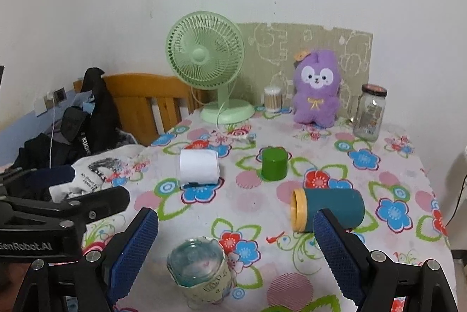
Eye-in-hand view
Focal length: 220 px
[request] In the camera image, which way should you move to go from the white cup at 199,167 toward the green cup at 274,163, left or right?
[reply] right
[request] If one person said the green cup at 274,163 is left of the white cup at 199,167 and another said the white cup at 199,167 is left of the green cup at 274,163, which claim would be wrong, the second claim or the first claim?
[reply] the first claim
